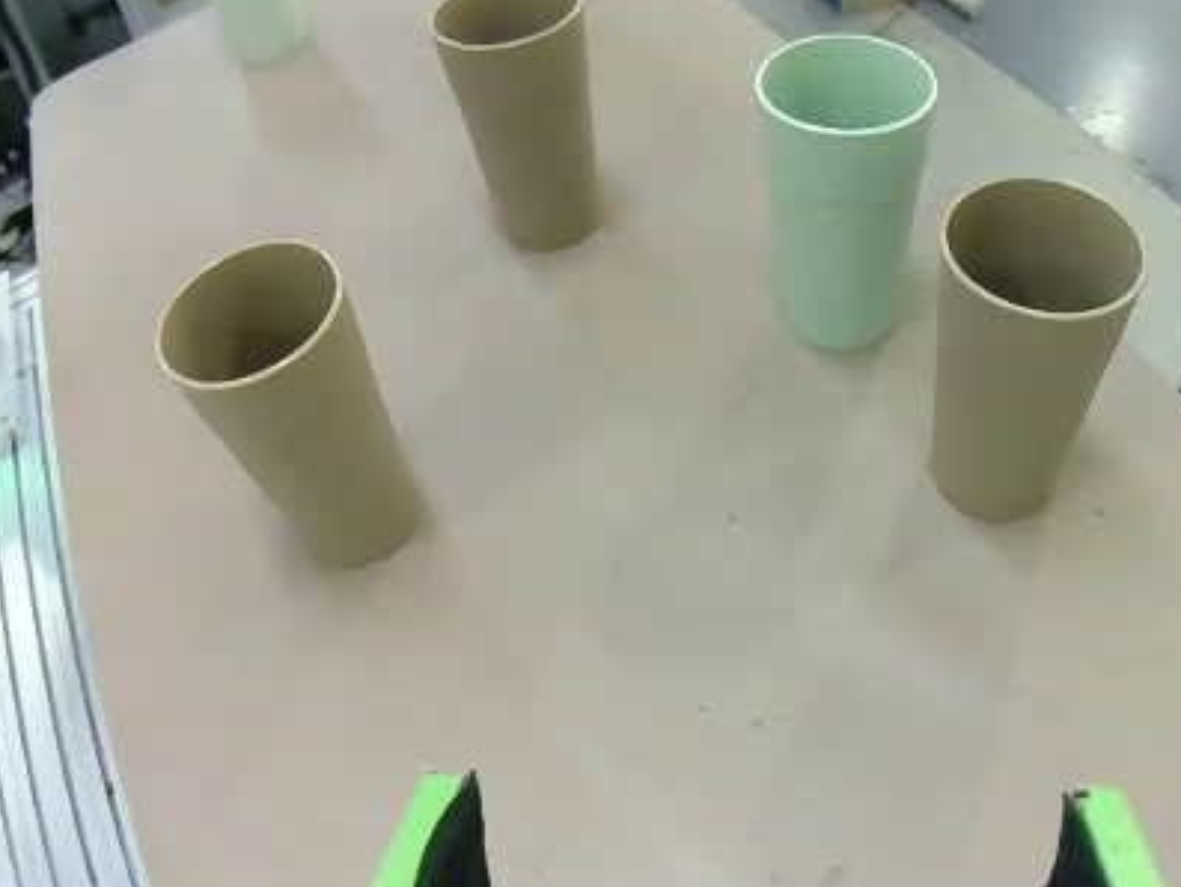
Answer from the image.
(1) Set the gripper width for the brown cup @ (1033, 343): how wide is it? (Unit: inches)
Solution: about 3.0 in
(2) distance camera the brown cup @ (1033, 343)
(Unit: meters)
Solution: about 0.403 m
